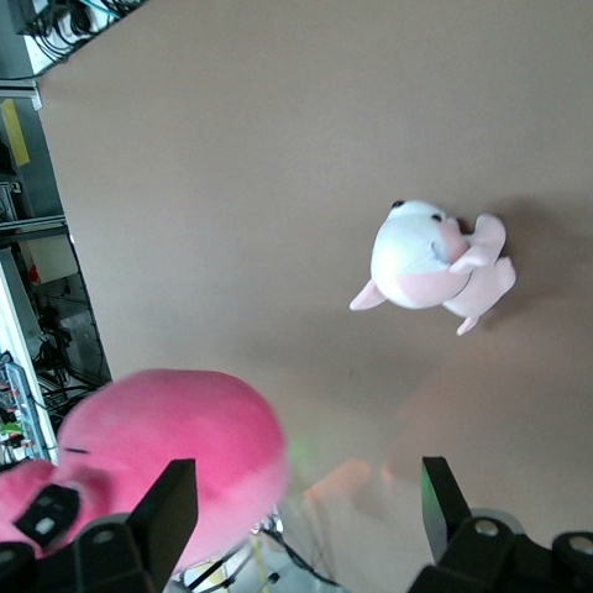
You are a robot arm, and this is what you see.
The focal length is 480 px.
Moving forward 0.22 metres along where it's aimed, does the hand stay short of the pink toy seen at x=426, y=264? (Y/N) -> Y
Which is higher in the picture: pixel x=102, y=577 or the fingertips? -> the fingertips
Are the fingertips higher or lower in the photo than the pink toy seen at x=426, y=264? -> lower
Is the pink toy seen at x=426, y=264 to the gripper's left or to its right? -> right
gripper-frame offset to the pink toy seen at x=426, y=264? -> right: 0.098 metres; up: 0.057 metres; forward: 0.309 metres
